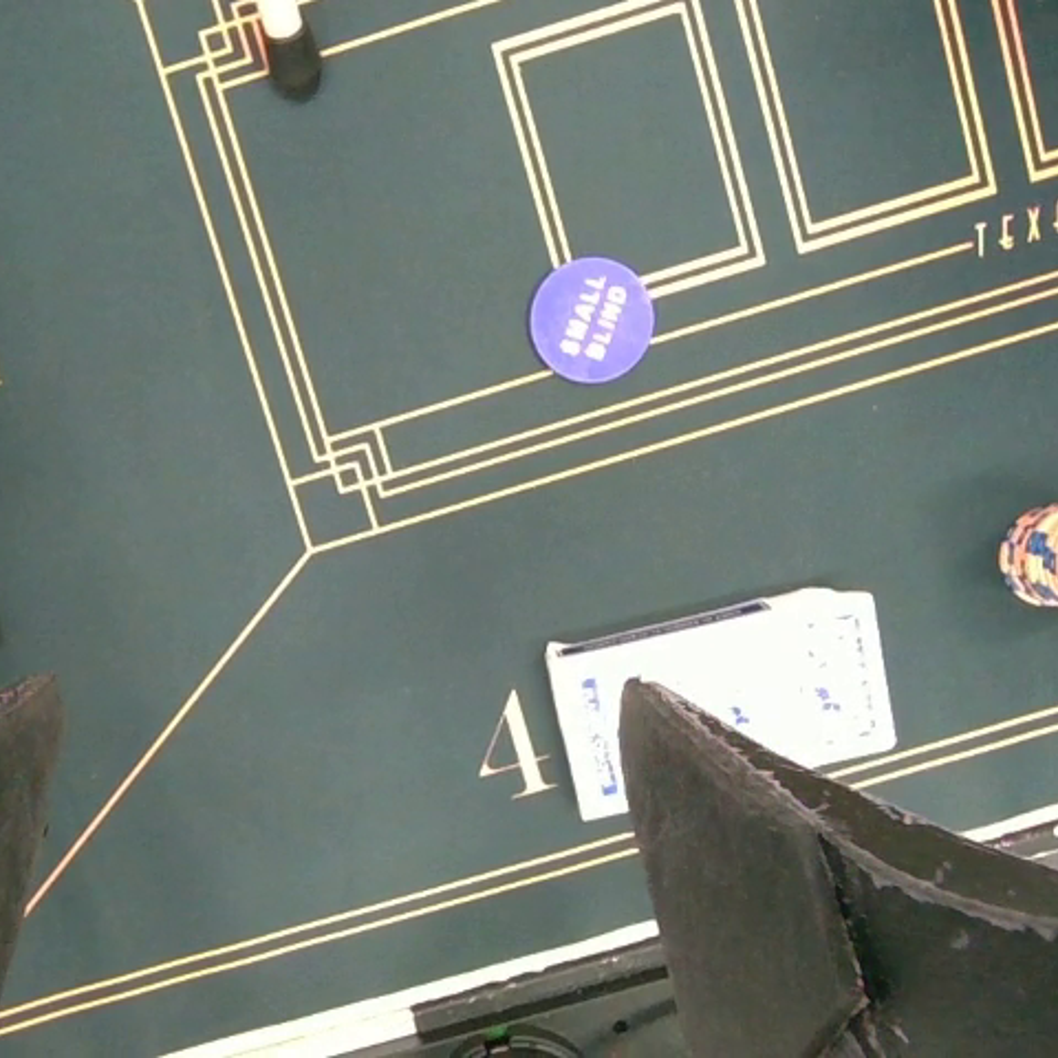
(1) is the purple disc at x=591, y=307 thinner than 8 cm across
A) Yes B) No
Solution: A
